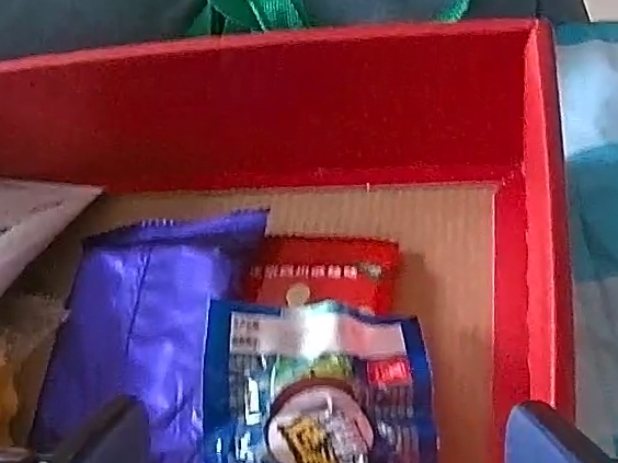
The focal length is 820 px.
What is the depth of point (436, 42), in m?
0.247
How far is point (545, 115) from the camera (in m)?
0.216
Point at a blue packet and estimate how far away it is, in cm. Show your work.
Pixel: (320, 455)
Edge pixels: (204, 450), (436, 450)
Apparent size = 436 − 204 = 232 px
Physical size ≈ 6.6 cm
Distance from the camera = focal length × physical size ÷ apparent size = 820 × 6.6 ÷ 232 = 23.3 cm
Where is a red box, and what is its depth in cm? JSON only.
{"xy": [412, 104], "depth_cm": 26.9}
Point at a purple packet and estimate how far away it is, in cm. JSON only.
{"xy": [132, 336], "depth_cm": 25.9}
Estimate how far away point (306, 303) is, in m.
0.261
